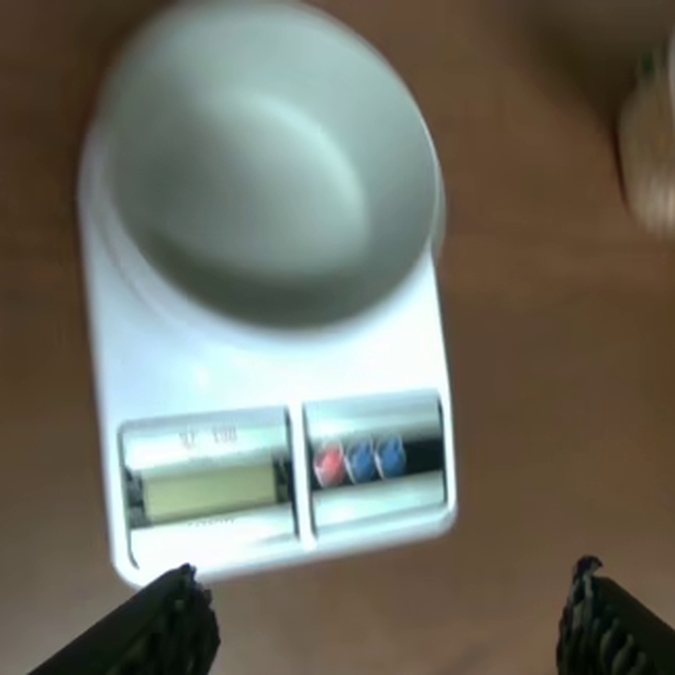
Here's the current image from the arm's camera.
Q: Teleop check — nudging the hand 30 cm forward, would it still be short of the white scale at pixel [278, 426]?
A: no
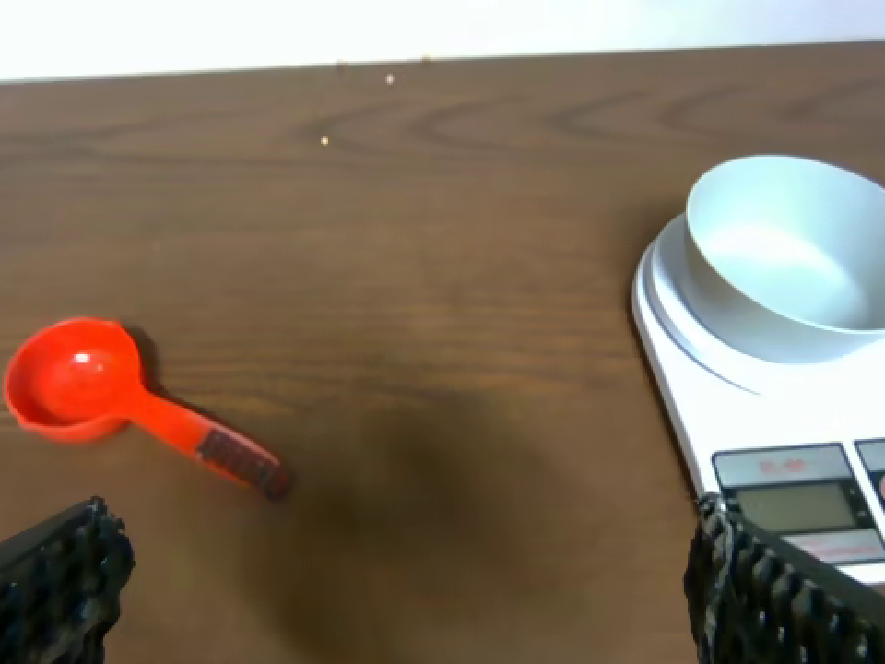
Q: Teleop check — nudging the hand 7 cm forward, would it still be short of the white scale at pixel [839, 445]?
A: yes
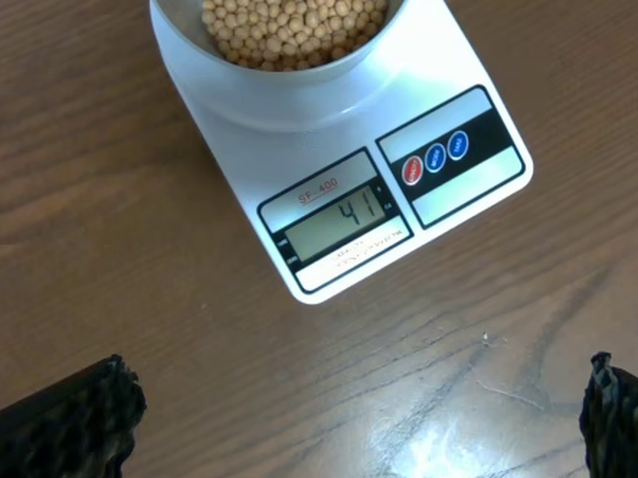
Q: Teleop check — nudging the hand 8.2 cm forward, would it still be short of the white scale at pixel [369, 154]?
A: yes
